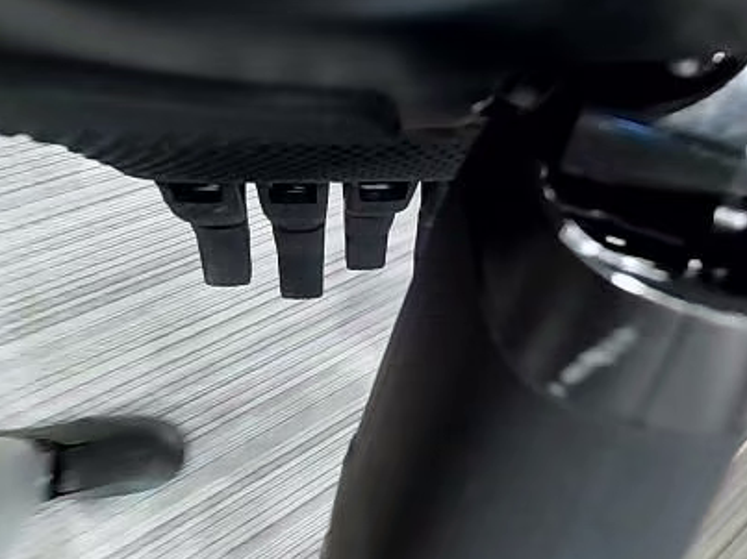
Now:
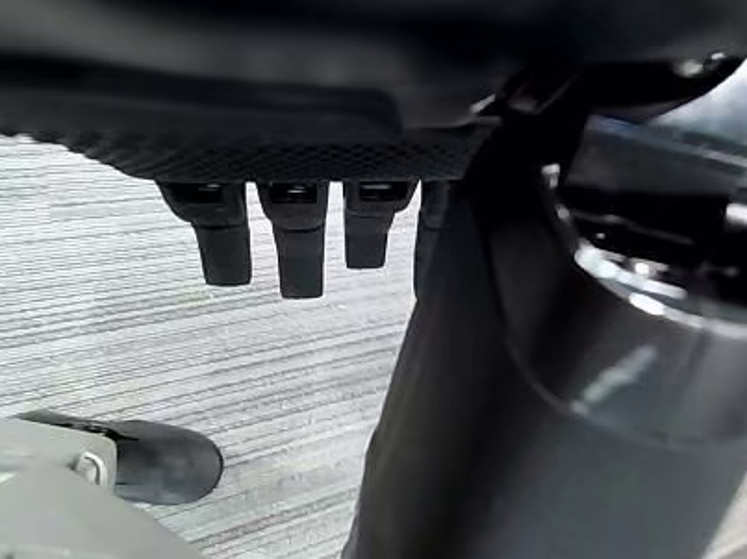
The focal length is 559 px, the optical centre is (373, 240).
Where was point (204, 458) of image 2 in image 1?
[161, 440]
